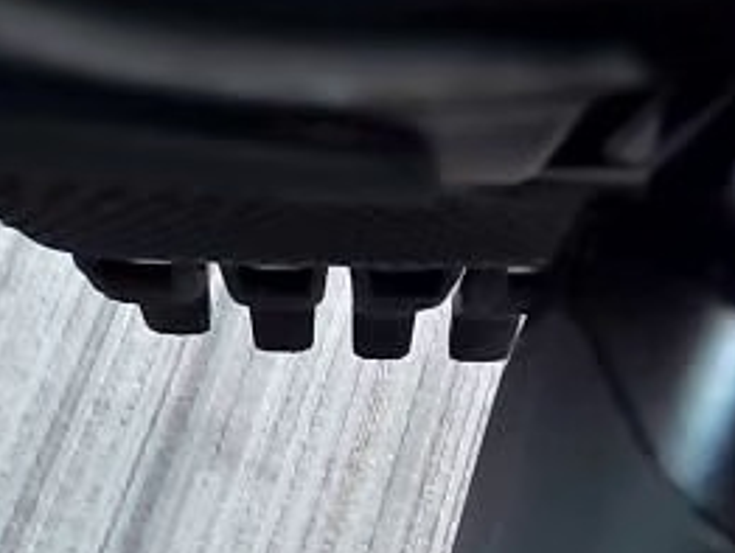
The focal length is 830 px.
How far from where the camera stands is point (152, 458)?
541 mm

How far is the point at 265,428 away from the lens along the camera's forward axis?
1.883ft

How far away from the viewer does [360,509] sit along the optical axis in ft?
1.901

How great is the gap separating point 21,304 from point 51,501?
129 mm

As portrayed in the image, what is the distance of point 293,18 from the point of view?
0.143ft

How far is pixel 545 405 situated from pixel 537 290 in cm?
1.0

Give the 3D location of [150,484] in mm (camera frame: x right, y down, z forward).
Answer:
(-143, 135, 535)

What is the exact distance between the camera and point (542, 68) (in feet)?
0.149

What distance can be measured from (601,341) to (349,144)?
0.018 meters

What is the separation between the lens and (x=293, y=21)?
0.044m

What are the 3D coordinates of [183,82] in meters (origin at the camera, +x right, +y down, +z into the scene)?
(-0.009, -0.009, 0.045)

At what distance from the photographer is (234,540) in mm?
541

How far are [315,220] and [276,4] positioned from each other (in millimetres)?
15

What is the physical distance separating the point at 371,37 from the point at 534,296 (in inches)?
0.95

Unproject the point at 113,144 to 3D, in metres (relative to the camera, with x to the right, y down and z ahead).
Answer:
(-0.014, -0.007, 0.048)

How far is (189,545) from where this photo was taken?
0.529 meters

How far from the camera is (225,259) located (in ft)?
0.210
